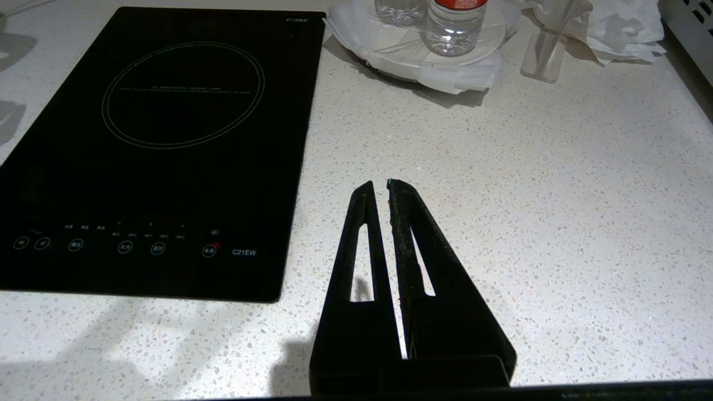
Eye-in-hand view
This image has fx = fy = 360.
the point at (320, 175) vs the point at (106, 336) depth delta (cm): 9
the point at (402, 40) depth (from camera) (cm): 45
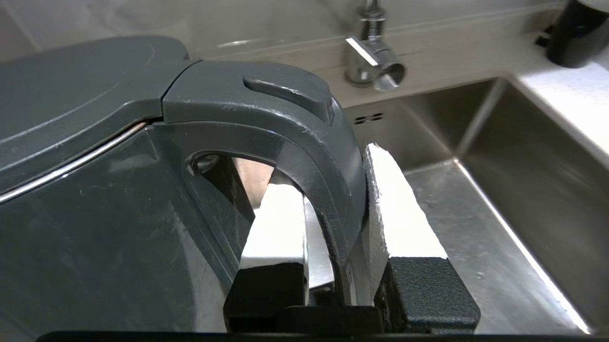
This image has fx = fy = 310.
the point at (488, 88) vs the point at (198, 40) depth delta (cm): 11
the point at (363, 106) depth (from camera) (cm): 48
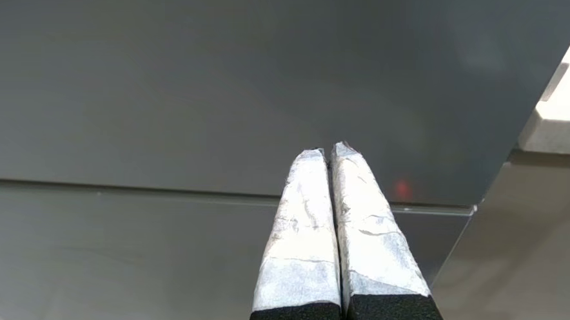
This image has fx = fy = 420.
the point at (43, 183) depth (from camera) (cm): 38
